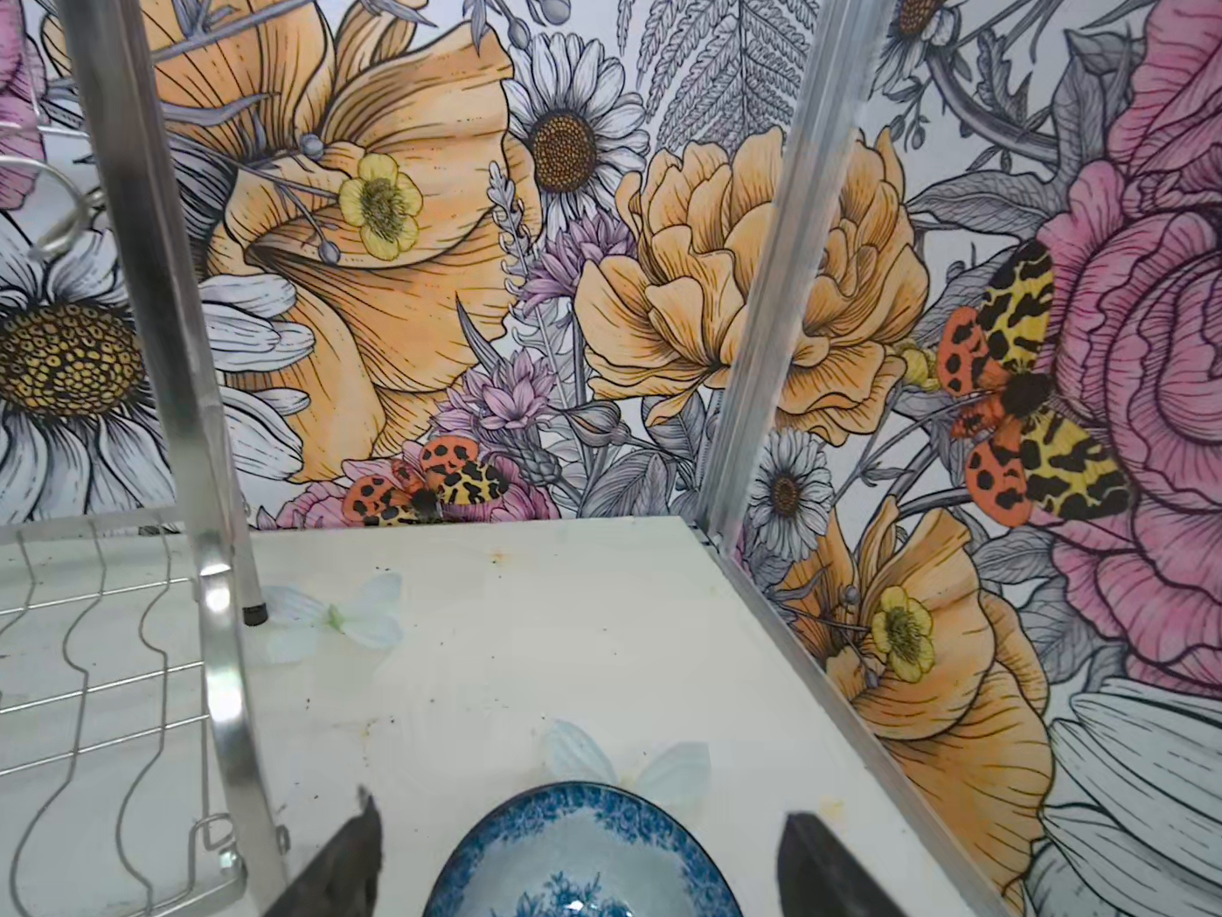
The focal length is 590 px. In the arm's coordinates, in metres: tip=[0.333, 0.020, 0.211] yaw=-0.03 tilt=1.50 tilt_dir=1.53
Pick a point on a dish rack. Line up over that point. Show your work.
Dish rack: pixel (16, 806)
Spot straight below the gripper: below the image
Gap right in the image ≈ -0.255 m
Gap up in the image ≈ 0.130 m
Image right, in the arm's axes = (cos(yaw), sin(yaw)) = (cos(-0.03), sin(-0.03)) = (1.000, -0.030)
Image up, in the arm's axes = (-sin(yaw), cos(yaw)) = (0.030, 1.000)
Move = gap right × image right + gap up × image up = -0.255 × (1.000, -0.030) + 0.130 × (0.030, 1.000) = (-0.251, 0.138) m
Goal = tip + move = (0.333, 0.020) + (-0.251, 0.138) = (0.082, 0.158) m
Distance to move = √((-0.251)² + 0.138²) = 0.286 m
Already lined up (within 0.02 m)? 0.286 ≥ 0.02, so no
